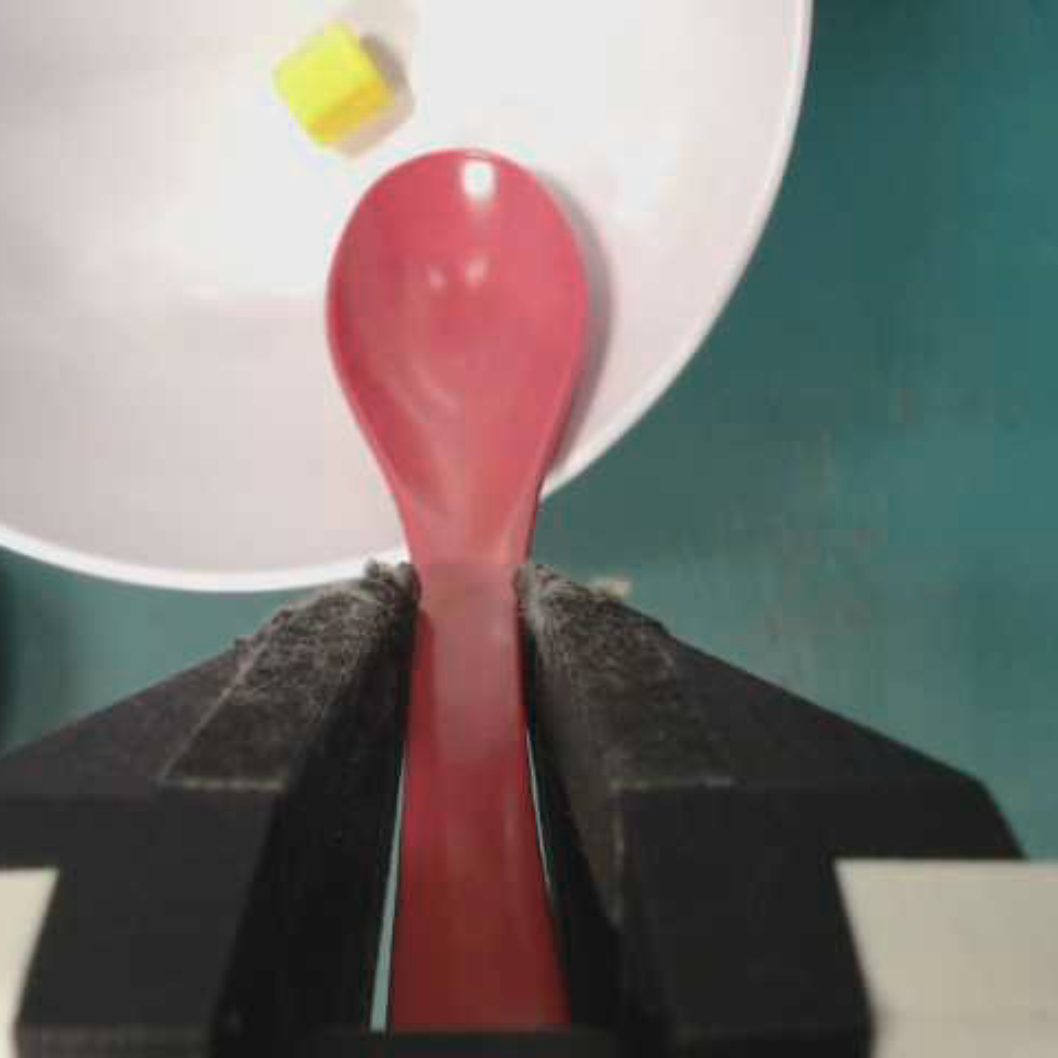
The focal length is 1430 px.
Does a 35 millimeters opening suffice to grasp the block across its width?
Yes.
Depth reading at the bowl? Answer in mm.
231
